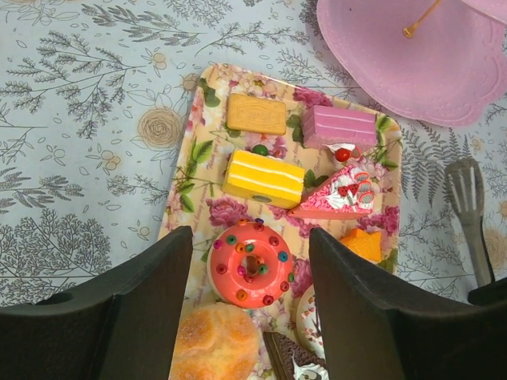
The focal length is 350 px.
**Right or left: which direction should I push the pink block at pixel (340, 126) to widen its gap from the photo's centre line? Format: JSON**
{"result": "right"}

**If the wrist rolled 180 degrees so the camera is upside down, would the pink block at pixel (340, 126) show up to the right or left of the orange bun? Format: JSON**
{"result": "left"}

